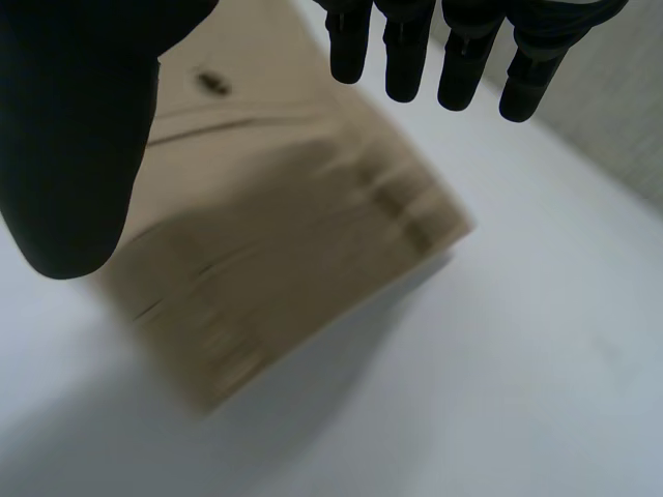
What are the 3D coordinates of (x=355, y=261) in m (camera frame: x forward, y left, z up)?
(0.220, -0.015, -0.009)

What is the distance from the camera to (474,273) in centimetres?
25.8

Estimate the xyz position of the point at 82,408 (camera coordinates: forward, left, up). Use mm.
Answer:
(124, 76, -50)

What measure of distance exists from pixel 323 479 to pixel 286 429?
0.069 ft

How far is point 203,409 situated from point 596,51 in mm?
616

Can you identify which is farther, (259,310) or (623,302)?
(623,302)

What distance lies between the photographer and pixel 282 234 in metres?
0.21

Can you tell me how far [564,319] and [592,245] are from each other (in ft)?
0.45

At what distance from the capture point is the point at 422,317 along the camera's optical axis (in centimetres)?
21.3

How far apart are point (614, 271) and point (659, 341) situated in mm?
67

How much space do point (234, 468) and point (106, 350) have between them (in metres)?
0.06

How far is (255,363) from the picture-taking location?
159 millimetres

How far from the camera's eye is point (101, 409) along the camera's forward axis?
0.414 ft

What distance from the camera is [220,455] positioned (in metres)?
0.13

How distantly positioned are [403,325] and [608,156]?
0.52 meters

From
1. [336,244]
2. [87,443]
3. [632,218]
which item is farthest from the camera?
[632,218]

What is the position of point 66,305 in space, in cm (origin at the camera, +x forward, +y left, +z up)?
(14.2, 9.2, -2.1)

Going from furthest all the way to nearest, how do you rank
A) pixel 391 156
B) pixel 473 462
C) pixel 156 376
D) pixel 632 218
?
pixel 632 218
pixel 391 156
pixel 473 462
pixel 156 376

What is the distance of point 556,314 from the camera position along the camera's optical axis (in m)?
0.27

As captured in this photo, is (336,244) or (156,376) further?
(336,244)

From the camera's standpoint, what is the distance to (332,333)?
18.2 cm

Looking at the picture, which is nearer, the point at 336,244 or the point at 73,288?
the point at 73,288

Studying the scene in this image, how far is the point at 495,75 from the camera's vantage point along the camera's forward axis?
59.1 centimetres
